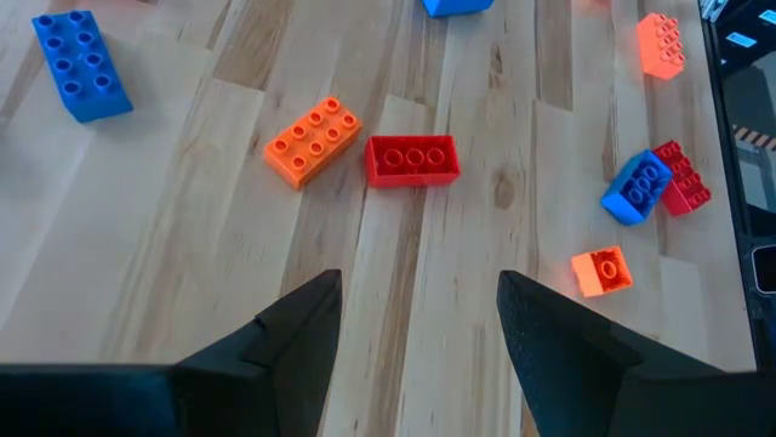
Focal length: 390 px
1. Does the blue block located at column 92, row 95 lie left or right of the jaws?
Left, as far as I can tell.
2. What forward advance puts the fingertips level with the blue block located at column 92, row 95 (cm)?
About 15 cm.
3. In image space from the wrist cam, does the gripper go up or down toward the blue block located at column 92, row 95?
In the picture, up.
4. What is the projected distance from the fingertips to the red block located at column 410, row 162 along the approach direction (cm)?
Looks like 18 cm.
